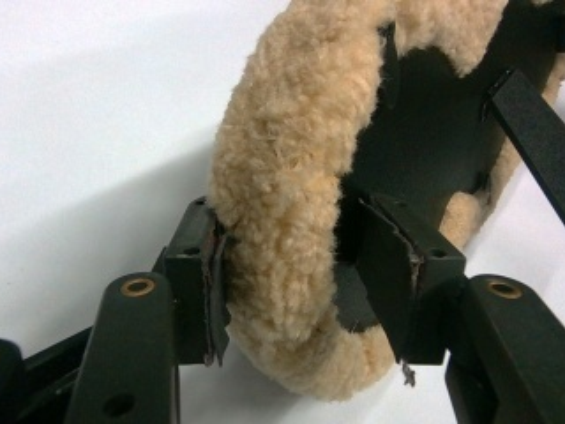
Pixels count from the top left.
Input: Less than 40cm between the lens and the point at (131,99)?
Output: yes
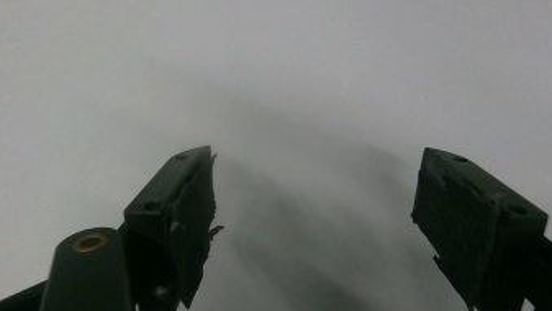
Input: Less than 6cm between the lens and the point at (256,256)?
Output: no
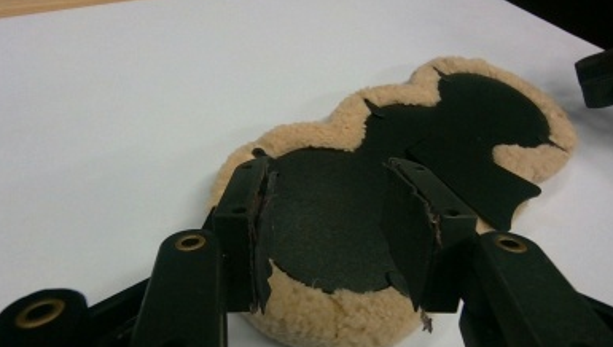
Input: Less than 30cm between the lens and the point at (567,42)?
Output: no
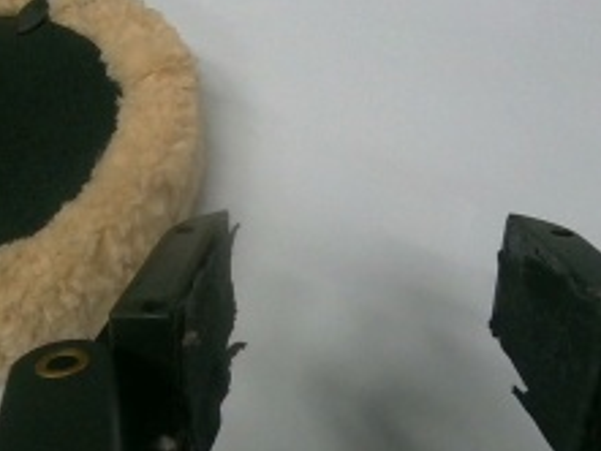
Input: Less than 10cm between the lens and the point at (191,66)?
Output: no
